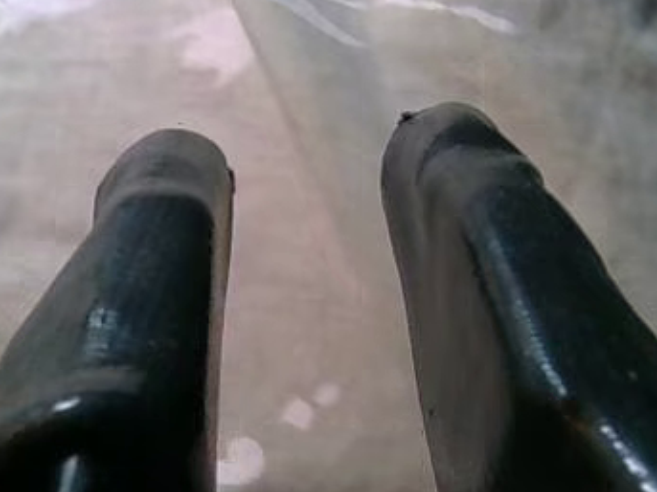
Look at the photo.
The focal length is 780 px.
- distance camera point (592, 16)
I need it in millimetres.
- About 237 millimetres
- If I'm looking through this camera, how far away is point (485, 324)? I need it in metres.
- About 0.064 metres
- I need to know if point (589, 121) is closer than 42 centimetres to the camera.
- Yes
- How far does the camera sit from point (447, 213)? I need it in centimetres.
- About 7.5 centimetres
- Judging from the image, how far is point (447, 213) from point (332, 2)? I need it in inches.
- About 6.6 inches
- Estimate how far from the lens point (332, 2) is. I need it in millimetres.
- About 227 millimetres
